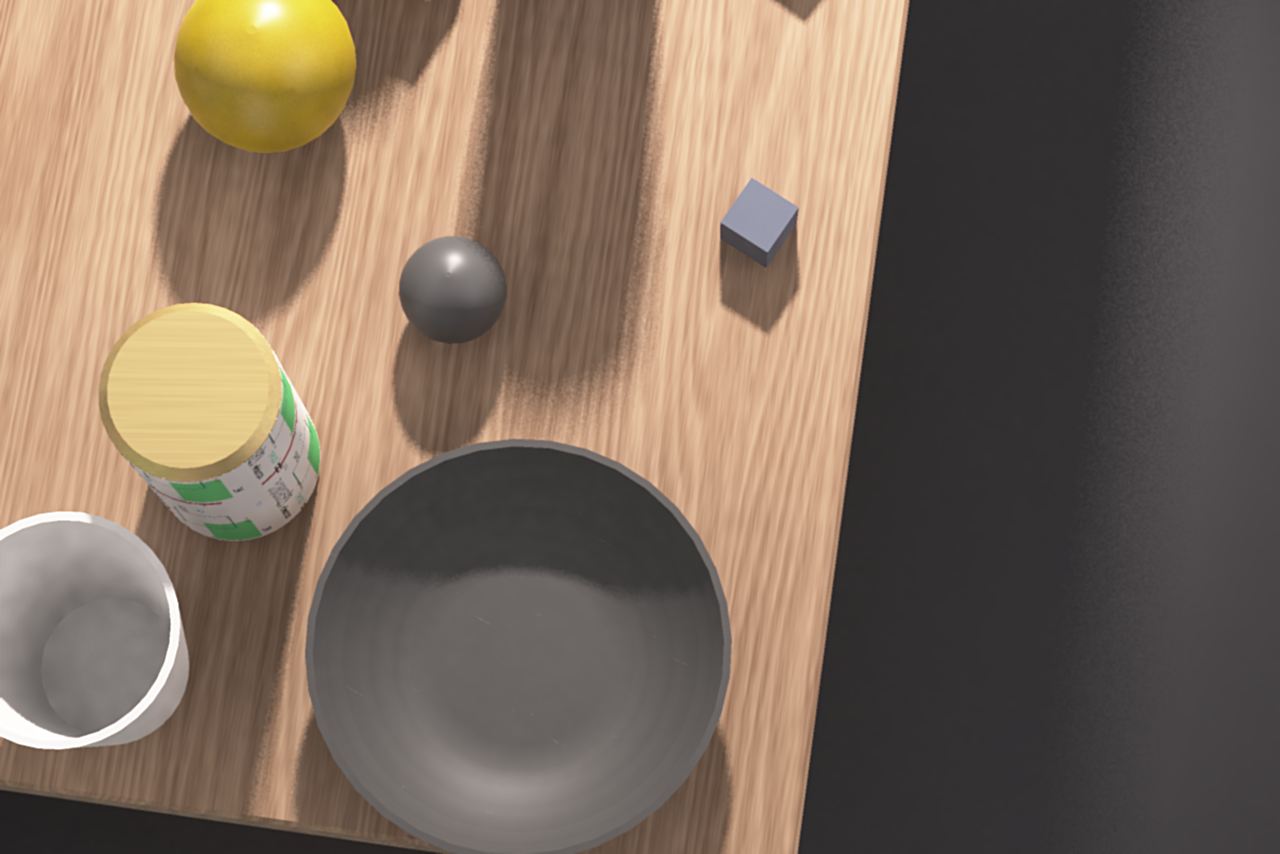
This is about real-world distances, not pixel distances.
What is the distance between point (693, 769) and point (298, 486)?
0.617 ft

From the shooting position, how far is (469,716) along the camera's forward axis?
1135 millimetres

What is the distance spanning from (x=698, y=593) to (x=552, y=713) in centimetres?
7.5

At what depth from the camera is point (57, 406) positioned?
3.839 ft

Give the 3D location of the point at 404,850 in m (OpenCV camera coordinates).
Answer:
(-0.163, 0.293, 2.017)

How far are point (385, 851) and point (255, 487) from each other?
97.5cm

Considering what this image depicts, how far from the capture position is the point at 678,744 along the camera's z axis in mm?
1112

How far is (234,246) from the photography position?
46.61 inches

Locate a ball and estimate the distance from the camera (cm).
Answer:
(264, 70), 112.8 cm

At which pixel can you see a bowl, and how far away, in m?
(518, 649), 1.141 m

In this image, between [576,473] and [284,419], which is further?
[576,473]

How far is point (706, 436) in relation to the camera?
1.163 meters

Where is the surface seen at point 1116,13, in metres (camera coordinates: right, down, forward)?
(0.350, -0.304, 2.145)

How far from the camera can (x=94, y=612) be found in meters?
1.147

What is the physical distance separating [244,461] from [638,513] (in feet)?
0.552

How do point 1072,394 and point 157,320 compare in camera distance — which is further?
point 1072,394

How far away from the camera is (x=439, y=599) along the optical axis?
1146 mm

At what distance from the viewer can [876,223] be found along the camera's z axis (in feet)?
3.878

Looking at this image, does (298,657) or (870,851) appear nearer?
(298,657)
